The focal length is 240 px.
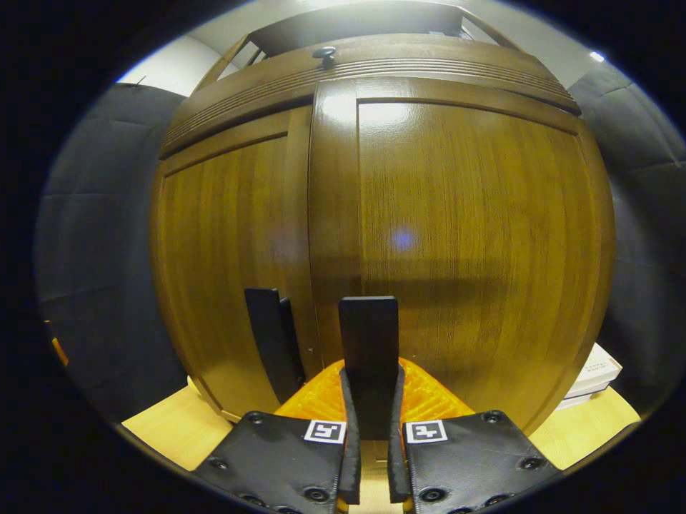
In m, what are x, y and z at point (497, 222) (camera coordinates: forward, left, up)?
(0.125, -0.101, 0.027)

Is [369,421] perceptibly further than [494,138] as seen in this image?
No

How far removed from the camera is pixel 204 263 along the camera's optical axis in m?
0.20

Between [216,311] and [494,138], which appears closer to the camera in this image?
[494,138]

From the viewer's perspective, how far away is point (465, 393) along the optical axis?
0.14 meters

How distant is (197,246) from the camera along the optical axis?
0.649 ft

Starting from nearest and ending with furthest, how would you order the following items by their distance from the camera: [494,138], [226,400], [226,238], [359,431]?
[359,431], [494,138], [226,238], [226,400]

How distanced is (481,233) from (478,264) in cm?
2.4

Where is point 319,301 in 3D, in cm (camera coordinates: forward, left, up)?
(15.5, 1.7, -3.5)

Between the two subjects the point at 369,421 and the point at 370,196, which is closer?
the point at 369,421

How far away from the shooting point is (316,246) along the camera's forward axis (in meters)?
0.15

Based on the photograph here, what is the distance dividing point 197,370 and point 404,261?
32.2 centimetres

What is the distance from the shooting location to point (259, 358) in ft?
0.63

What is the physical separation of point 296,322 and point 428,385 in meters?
0.11

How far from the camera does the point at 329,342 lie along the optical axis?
154mm

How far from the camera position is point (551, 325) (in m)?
0.12

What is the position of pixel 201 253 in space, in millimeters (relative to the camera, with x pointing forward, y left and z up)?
(196, 140, 4)

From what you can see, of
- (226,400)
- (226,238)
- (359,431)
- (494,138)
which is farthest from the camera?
(226,400)

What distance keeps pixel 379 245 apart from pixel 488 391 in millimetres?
175

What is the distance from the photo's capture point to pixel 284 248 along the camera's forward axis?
16.9cm

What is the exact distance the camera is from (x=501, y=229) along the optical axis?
0.12 metres

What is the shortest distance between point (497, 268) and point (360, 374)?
116 millimetres

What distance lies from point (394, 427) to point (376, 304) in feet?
0.22
